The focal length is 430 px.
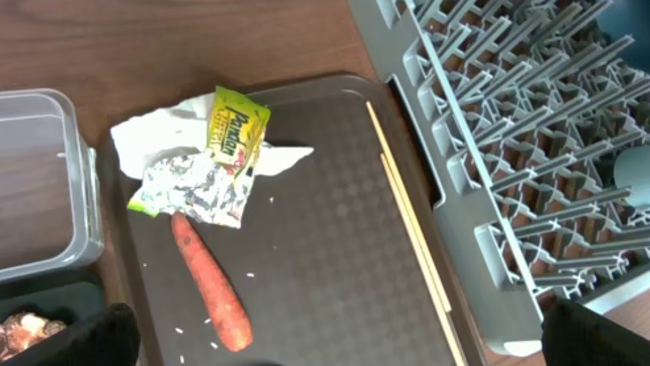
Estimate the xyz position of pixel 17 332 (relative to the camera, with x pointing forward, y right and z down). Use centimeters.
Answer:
(34.6, -24.2, 11.8)

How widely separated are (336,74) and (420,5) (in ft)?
0.475

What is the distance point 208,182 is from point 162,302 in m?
0.113

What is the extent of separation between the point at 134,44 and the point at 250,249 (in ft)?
0.800

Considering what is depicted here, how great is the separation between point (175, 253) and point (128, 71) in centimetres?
19.1

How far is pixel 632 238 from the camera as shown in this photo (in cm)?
48.6

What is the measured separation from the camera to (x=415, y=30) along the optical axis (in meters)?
0.408

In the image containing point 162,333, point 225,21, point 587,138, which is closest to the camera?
point 162,333

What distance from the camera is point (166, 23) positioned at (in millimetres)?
456

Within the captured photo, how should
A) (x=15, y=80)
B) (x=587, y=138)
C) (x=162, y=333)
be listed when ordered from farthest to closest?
(x=587, y=138), (x=15, y=80), (x=162, y=333)

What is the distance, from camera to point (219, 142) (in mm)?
387

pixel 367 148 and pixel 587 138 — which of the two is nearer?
pixel 367 148

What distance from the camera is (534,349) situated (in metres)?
0.401

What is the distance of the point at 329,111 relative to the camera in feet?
1.528

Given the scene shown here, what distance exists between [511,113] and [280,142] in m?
0.278

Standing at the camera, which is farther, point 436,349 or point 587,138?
point 587,138

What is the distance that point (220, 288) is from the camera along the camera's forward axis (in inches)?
14.89

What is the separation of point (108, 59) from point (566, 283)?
0.497m

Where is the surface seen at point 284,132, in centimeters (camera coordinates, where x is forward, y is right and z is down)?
(44.9, -4.2, -5.3)

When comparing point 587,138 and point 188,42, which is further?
point 587,138

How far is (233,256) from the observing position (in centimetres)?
40.8

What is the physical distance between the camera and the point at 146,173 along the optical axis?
382 millimetres

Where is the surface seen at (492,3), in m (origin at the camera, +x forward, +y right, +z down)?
(0.525, 0.212, -0.227)
